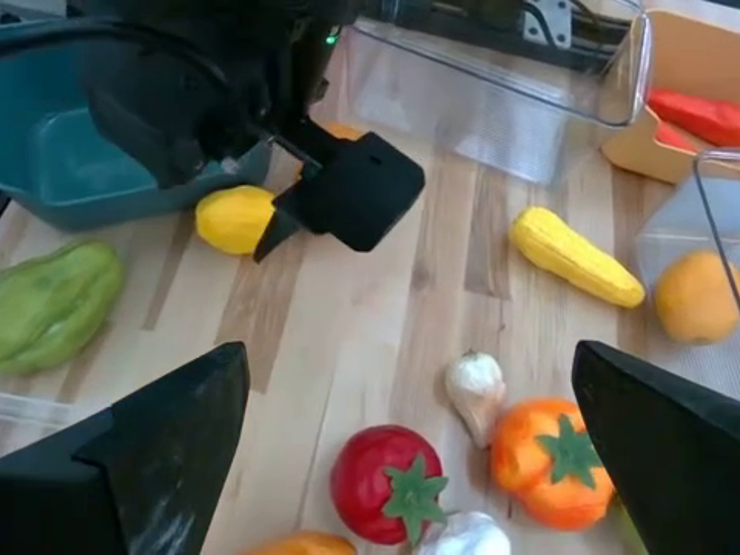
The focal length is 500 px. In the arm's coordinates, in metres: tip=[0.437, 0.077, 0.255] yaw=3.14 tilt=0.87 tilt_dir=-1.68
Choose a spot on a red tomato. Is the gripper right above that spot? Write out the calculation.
Red tomato: at (381, 472)
Going straight down, the gripper lands at: (341, 484)
Gap right in the image ≈ 0.022 m
Gap up in the image ≈ 0.006 m
Image right, in the arm's axes = (cos(yaw), sin(yaw)) = (cos(3.14), sin(3.14)) = (-1.000, 0.002)
Image up, in the arm's axes = (-sin(yaw), cos(yaw)) = (-0.002, -1.000)
Move = gap right · image right + gap up · image up = 0.022 · (-1.000, 0.002) + 0.006 · (-0.002, -1.000) = (-0.022, -0.006) m
Target = tip + move = (0.437, 0.077) + (-0.022, -0.006) = (0.415, 0.071) m
Length of the move = √((-0.022)² + (-0.006)²) = 0.023 m
Lined up (within 0.02 m)? 0.023 ≥ 0.02, so no
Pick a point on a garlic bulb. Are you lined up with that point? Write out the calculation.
Garlic bulb: at (474, 376)
Going straight down, the gripper lands at: (341, 484)
Gap right in the image ≈ 0.090 m
Gap up in the image ≈ 0.071 m
Image right, in the arm's axes = (cos(yaw), sin(yaw)) = (cos(3.14), sin(3.14)) = (-1.000, 0.002)
Image up, in the arm's axes = (-sin(yaw), cos(yaw)) = (-0.002, -1.000)
Move = gap right · image right + gap up · image up = 0.090 · (-1.000, 0.002) + 0.071 · (-0.002, -1.000) = (-0.090, -0.071) m
Target = tip + move = (0.437, 0.077) + (-0.090, -0.071) = (0.347, 0.006) m
Length of the move = √((-0.090)² + (-0.071)²) = 0.115 m
Lined up (within 0.02 m)? 0.115 ≥ 0.02, so no
